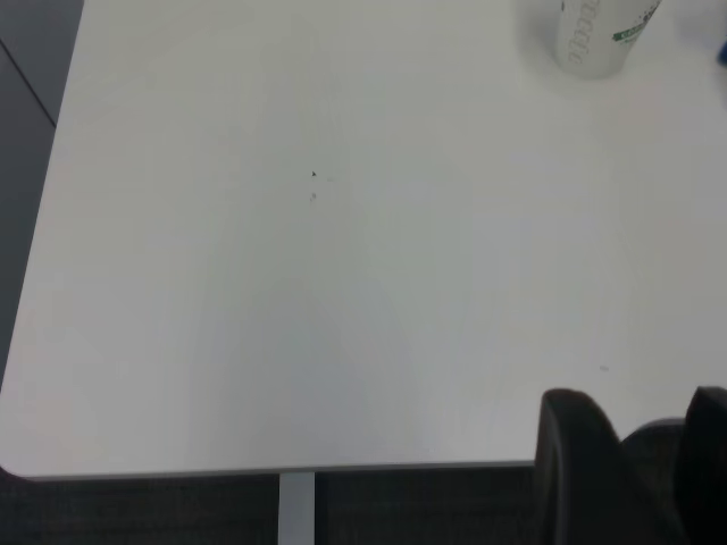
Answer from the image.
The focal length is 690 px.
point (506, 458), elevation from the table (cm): 0.0
